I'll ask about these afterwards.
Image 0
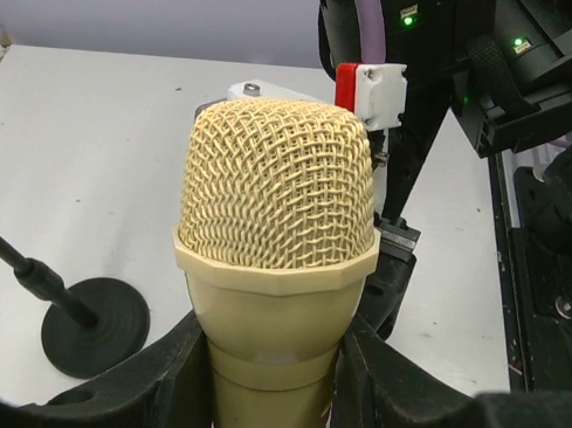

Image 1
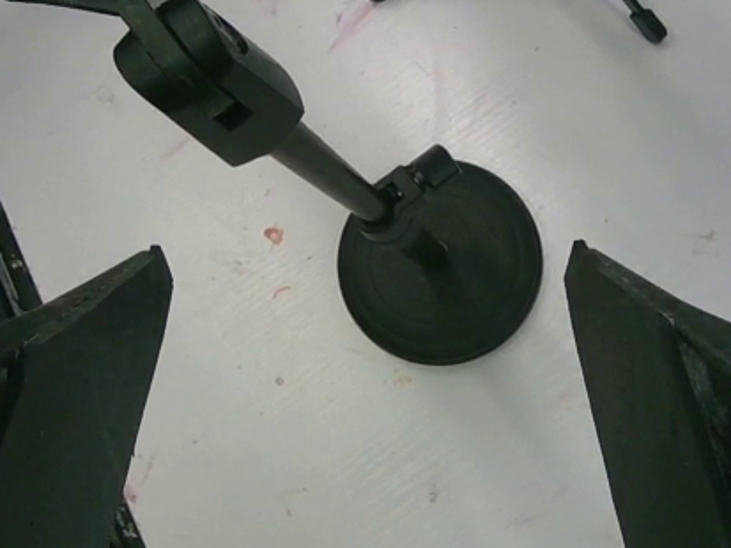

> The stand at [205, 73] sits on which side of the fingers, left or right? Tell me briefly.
My answer: left.
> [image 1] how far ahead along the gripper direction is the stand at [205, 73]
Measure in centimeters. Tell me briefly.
Around 1.0 cm to go.
